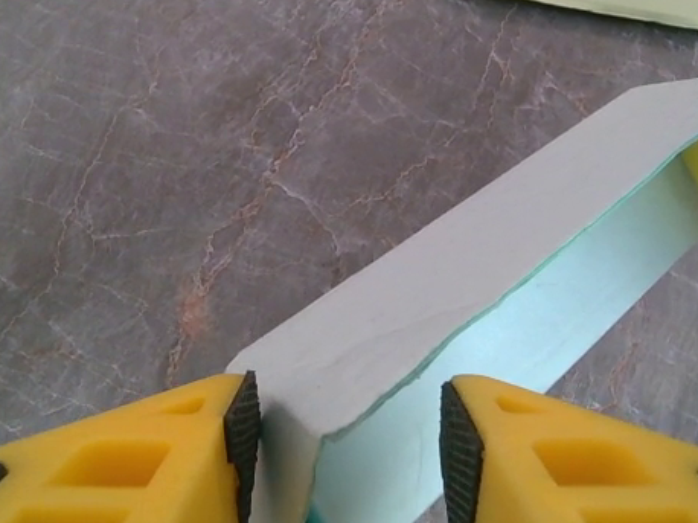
How far do I shift left or right to line up with the box at pixel (500, 256)? -> Right: 1.1 in
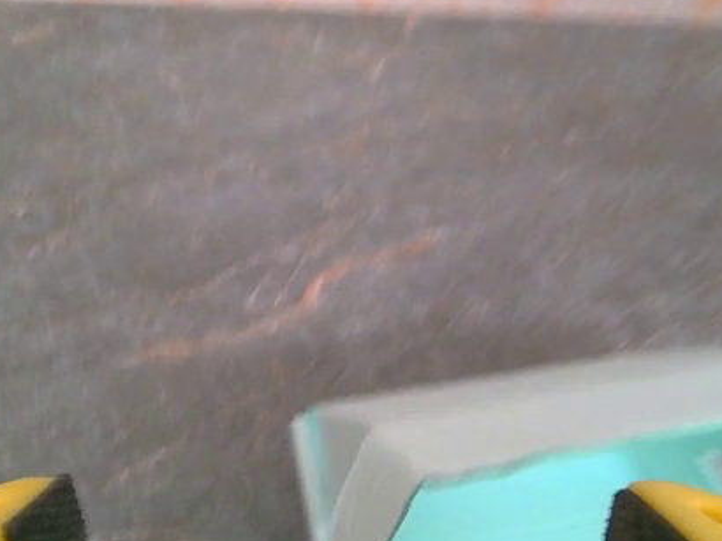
How far do I shift left or right to line up with the box at pixel (574, 476)? -> Right: 3.9 in
